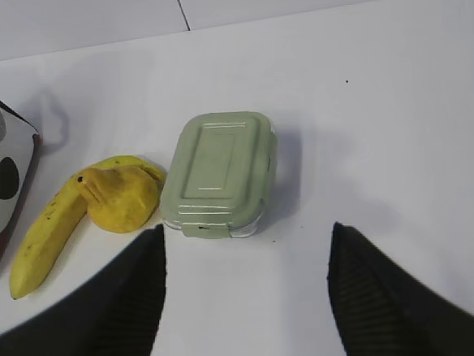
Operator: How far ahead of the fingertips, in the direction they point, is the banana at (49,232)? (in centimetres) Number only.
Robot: 26.4
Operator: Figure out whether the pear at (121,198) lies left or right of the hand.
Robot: left
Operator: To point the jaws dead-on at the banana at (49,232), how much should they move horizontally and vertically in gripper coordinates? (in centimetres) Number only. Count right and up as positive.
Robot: [-20.3, -16.3]
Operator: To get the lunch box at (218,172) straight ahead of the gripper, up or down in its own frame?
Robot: down
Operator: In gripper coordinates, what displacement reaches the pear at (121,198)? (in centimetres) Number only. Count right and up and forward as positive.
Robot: [-12.1, -12.0, 25.8]
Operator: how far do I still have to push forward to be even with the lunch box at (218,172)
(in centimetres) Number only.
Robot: 25.3
